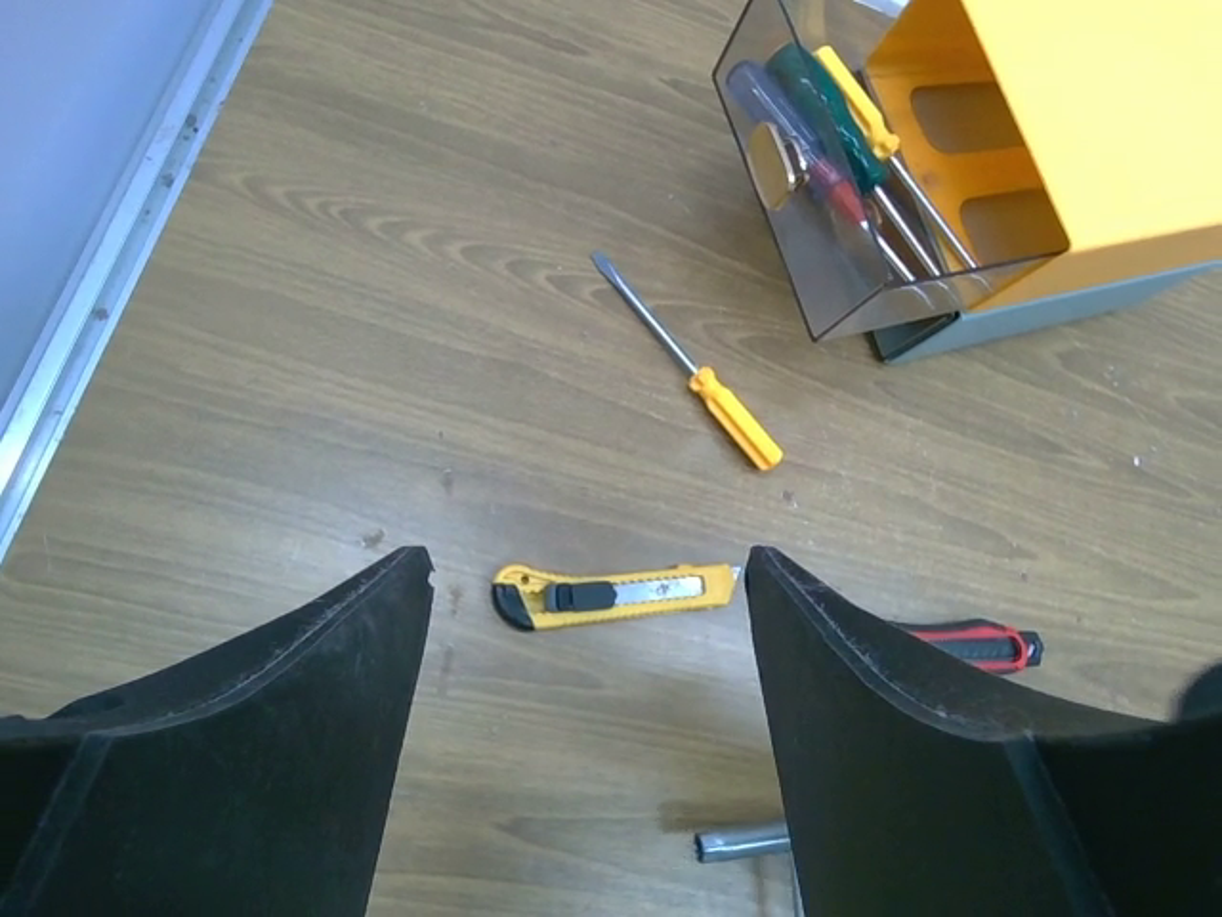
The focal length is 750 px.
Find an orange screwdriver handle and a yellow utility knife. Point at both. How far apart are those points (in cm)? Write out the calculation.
Orange screwdriver handle: at (718, 400), depth ≈ 42.1 cm
Yellow utility knife: at (537, 600), depth ≈ 37.1 cm
Offset across the image ≈ 14.2 cm
Depth offset = 42.1 − 37.1 = 5.0 cm
Total distance = √(offset across the image² + depth offset²) = √(14.2² + 5.0²) = 15.1 cm
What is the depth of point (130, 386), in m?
0.351
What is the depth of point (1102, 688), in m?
0.463
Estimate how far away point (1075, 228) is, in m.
0.344
